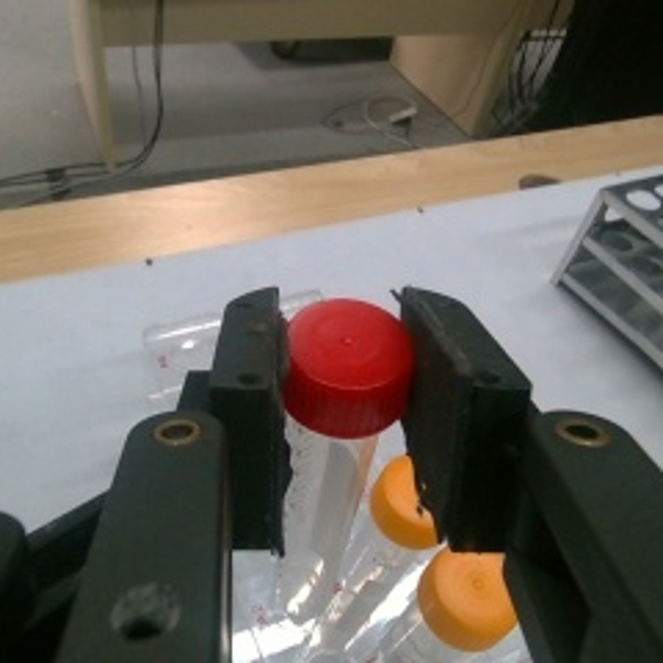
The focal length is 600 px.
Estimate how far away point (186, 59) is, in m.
2.14
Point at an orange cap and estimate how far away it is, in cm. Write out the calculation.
Position in the image: (401, 520)
Edge pixels: (384, 468), (413, 548)
Size in the image = √((413 - 384)² + (548 - 468)²) = 85 px
Physical size ≈ 1.9 cm
Depth = focal length · physical size / size in the image = 600 · 1.9 / 85 = 13.4 cm
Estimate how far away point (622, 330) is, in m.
0.35
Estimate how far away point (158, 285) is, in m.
0.36
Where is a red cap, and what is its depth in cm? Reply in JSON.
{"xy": [346, 390], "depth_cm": 9.5}
